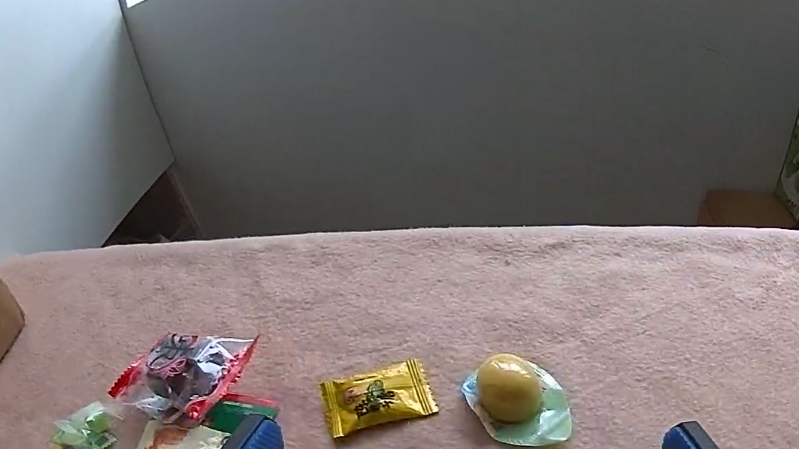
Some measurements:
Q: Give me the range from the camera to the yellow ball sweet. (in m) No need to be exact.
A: 0.18 m.
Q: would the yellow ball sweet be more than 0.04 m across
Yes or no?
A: No.
